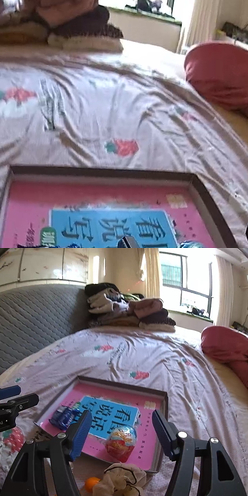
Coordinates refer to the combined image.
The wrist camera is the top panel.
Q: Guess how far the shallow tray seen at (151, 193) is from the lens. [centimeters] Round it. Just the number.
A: 38
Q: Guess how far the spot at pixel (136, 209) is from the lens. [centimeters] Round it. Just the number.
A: 34
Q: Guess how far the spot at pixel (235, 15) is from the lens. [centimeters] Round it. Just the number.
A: 296
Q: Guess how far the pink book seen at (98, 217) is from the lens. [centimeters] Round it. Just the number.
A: 31
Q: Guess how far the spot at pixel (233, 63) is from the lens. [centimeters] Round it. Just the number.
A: 85
